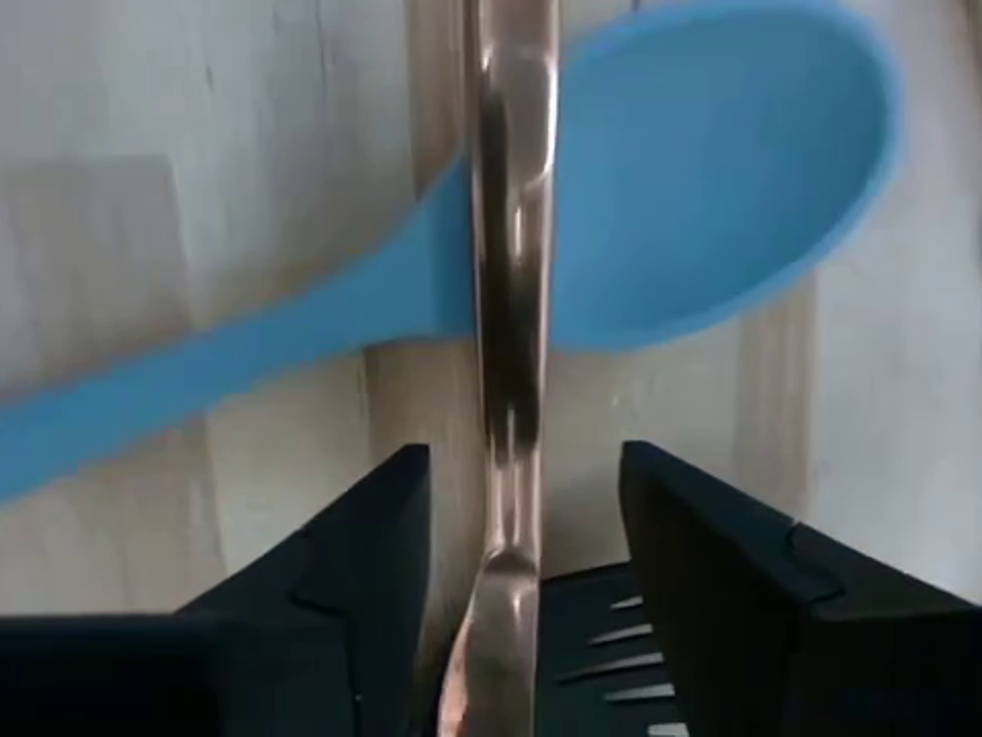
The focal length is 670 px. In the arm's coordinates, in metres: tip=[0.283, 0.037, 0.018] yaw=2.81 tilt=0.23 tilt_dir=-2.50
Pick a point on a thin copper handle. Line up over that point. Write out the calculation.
Thin copper handle: pixel (510, 308)
Spot straight below the gripper: (521, 447)
Error right in the picture: about -0.004 m
Error up in the picture: about 0.027 m
Picture right, in the arm's axes = (cos(yaw), sin(yaw)) = (cos(2.81), sin(2.81)) = (-0.946, 0.326)
Picture up, in the arm's axes = (-sin(yaw), cos(yaw)) = (-0.326, -0.946)
Move = error right * picture right + error up * picture up = -0.004 * (-0.946, 0.326) + 0.027 * (-0.326, -0.946) = (-0.005, -0.027) m
New position = tip + move = (0.283, 0.037) + (-0.005, -0.027) = (0.278, 0.010) m
Distance to move = sqrt((-0.005)^2 + (-0.027)^2) = 0.027 m
Lined up to begin with (within 0.02 m)? 0.027 >= 0.02, so no
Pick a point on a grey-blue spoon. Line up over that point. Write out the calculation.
Grey-blue spoon: pixel (684, 187)
Spot straight below the gripper: (521, 447)
Error right in the picture: about 0.028 m
Error up in the picture: about 0.048 m
Picture right, in the arm's axes = (cos(yaw), sin(yaw)) = (cos(2.81), sin(2.81)) = (-0.946, 0.326)
Picture up, in the arm's axes = (-sin(yaw), cos(yaw)) = (-0.326, -0.946)
Move = error right * picture right + error up * picture up = 0.028 * (-0.946, 0.326) + 0.048 * (-0.326, -0.946) = (-0.042, -0.036) m
New position = tip + move = (0.283, 0.037) + (-0.042, -0.036) = (0.241, 0.001) m
Distance to move = sqrt((-0.042)^2 + (-0.036)^2) = 0.055 m
Lined up to begin with (within 0.02 m)? 0.055 >= 0.02, so no
